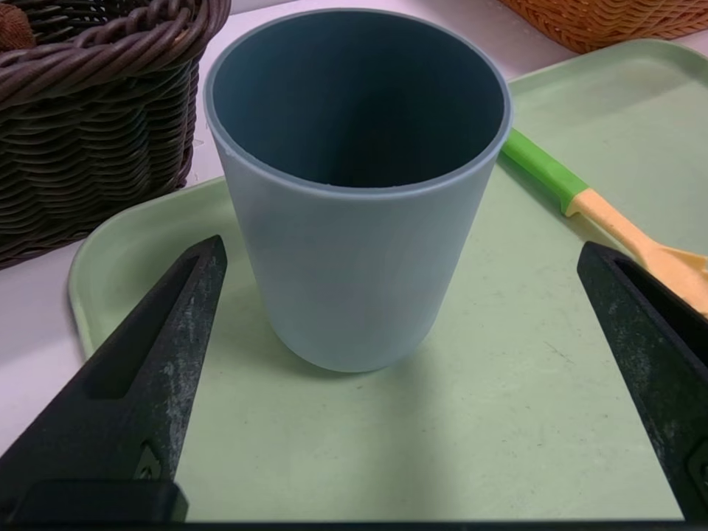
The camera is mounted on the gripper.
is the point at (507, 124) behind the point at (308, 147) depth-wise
No
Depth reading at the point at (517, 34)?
Around 33.2 cm
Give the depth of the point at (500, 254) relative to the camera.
Around 21.5 cm
